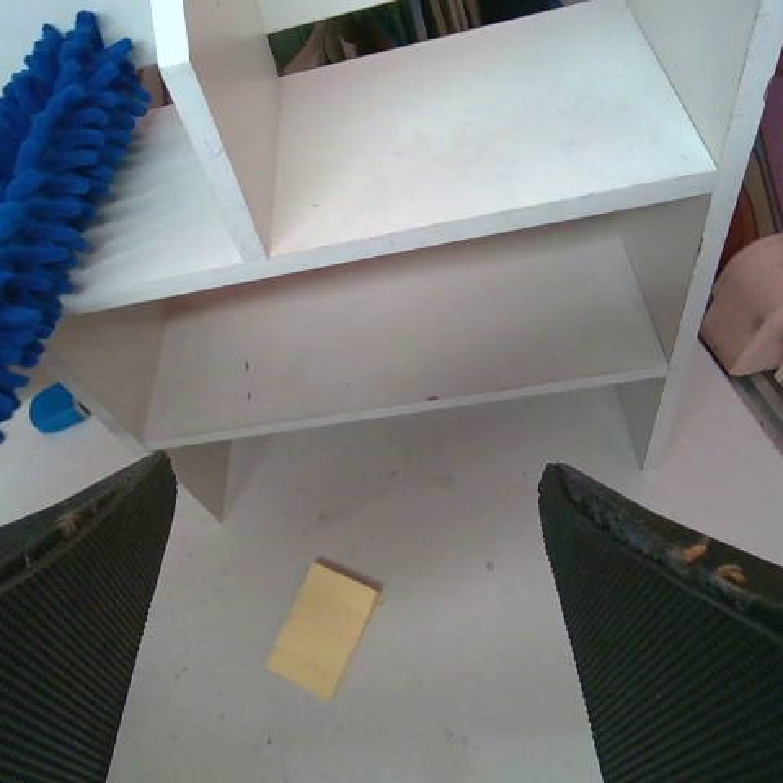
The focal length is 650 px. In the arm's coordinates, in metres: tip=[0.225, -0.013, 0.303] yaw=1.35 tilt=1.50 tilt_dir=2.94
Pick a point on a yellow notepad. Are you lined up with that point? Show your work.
Yellow notepad: pixel (335, 604)
Going straight down, the gripper lands at: (478, 712)
Offset right in the image ~ -0.089 m
Offset up in the image ~ 0.068 m
Image right, in the arm's axes = (cos(yaw), sin(yaw)) = (cos(1.35), sin(1.35)) = (0.219, 0.976)
Image up, in the arm's axes = (-sin(yaw), cos(yaw)) = (-0.976, 0.219)
Move = offset right * image right + offset up * image up = -0.089 * (0.219, 0.976) + 0.068 * (-0.976, 0.219) = (-0.086, -0.072) m
Goal = tip + move = (0.225, -0.013) + (-0.086, -0.072) = (0.139, -0.085) m
Distance to move = sqrt((-0.086)**2 + (-0.072)**2) = 0.112 m
Lined up (within 0.02 m)? 0.112 >= 0.02, so no
